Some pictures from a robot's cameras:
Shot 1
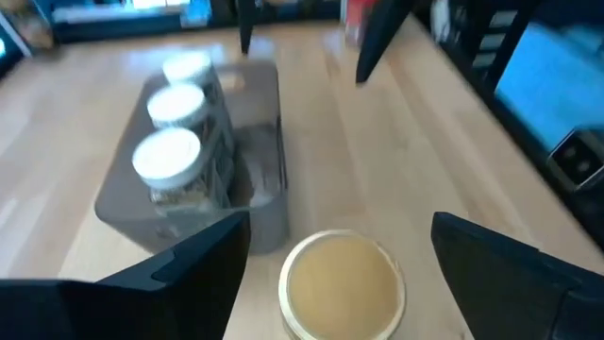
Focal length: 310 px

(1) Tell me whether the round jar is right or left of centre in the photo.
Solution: left
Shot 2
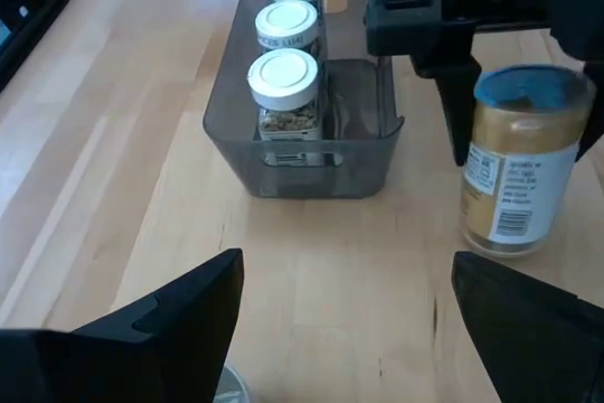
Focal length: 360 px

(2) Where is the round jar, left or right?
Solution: right
